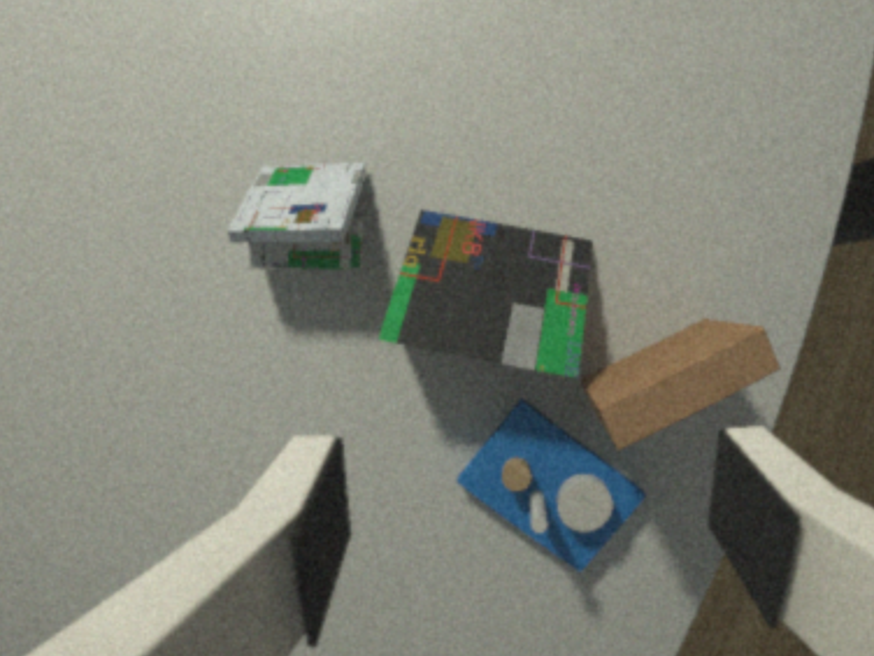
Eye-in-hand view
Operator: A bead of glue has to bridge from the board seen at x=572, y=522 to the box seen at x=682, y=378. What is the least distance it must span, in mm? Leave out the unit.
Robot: 21
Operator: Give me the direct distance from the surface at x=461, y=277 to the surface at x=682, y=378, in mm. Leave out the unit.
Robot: 148
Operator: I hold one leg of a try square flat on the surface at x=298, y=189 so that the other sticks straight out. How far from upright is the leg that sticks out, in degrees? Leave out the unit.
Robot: 48
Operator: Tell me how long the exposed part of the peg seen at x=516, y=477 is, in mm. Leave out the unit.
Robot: 16
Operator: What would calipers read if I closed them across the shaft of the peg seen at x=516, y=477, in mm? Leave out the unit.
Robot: 17
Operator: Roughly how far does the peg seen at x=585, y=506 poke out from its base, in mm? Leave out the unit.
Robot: 15
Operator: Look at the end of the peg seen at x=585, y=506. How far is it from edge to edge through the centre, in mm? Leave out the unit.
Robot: 33
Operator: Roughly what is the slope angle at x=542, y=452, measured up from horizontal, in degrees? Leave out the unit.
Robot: 1
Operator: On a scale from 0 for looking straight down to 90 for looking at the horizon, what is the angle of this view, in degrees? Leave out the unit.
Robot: 8
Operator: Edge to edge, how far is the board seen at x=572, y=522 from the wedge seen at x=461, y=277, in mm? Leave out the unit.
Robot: 25
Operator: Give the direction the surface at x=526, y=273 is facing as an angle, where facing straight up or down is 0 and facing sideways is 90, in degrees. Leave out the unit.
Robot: 37
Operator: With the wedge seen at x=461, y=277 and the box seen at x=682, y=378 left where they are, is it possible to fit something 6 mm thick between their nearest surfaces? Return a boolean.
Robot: True
